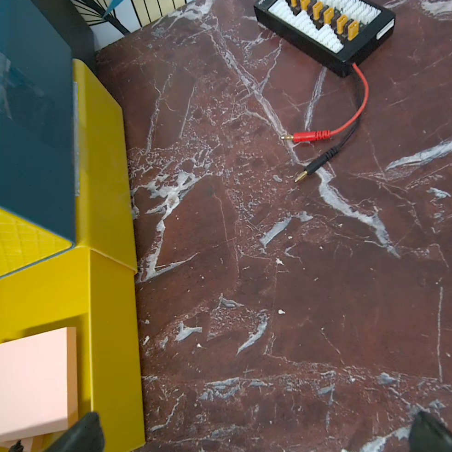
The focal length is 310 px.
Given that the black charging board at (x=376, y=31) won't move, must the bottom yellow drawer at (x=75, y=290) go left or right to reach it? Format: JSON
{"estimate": "right"}

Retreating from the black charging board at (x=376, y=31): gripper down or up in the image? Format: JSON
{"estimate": "down"}

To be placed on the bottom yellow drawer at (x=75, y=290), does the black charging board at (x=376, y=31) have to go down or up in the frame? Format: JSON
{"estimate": "down"}

